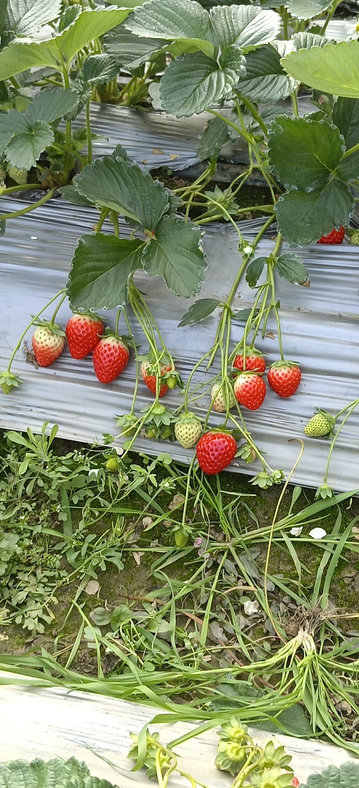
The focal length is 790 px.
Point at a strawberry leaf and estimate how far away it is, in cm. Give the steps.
Position in the image: (124, 190)
Edge pixels: (83, 170), (166, 210)
Apparent span = sqrt((166 - 83)^2 + (210 - 170)^2) = 92 px
Physical span: about 7.4 cm
Distance = focal length * physical span / apparent span = 790 * 7.4 / 92 = 63.5 cm
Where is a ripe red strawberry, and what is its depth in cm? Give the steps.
Position in the image: (110, 358)
Edge pixels: (104, 382), (114, 335)
Apparent span = sqrt((114 - 104)^2 + (382 - 335)^2) = 48 px
Physical span: about 4.2 cm
Distance = focal length * physical span / apparent span = 790 * 4.2 / 48 = 69.1 cm
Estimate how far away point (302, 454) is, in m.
0.680
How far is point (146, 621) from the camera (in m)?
0.636
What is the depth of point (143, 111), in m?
0.774
